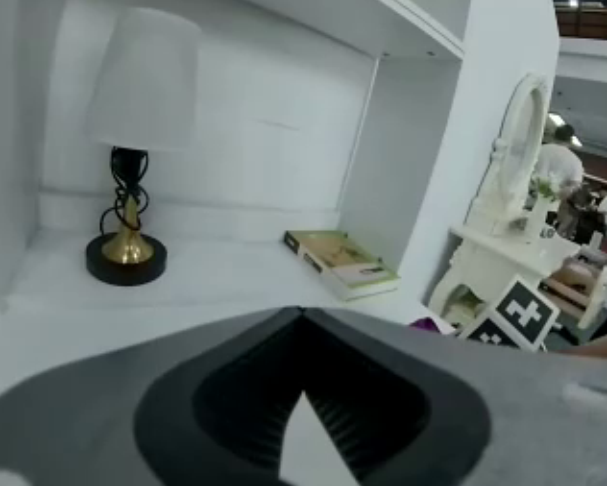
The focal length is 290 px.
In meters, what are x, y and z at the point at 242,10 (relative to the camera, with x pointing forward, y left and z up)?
(0.424, 0.117, 0.433)

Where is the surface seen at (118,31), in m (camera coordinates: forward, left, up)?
(0.252, 0.232, 0.244)

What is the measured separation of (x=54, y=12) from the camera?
256 mm

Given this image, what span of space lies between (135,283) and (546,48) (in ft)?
7.261

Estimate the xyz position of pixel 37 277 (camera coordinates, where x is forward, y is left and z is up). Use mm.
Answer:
(338, 376, -72)

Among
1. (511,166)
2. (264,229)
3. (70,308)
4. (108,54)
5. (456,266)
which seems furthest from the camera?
(511,166)

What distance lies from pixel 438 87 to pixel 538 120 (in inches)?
58.02

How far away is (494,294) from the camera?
1.125 meters

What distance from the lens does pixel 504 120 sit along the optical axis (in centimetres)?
114.1

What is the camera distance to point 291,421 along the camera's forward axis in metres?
0.319

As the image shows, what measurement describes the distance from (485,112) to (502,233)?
0.585m

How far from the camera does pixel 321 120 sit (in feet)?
2.099

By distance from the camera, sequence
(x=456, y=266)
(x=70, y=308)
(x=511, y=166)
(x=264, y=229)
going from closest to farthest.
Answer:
(x=70, y=308)
(x=264, y=229)
(x=456, y=266)
(x=511, y=166)

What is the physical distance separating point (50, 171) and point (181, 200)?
255 mm

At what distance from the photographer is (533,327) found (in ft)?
0.826

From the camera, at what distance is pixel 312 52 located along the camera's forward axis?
0.539m

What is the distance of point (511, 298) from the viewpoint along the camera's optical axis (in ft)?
0.890

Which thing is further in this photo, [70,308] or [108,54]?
[70,308]

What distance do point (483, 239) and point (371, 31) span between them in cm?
104.3

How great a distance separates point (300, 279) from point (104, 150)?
1.459 feet

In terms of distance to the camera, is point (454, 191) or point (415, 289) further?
point (415, 289)

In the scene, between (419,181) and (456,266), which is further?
(456,266)

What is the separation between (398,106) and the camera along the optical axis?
593 millimetres
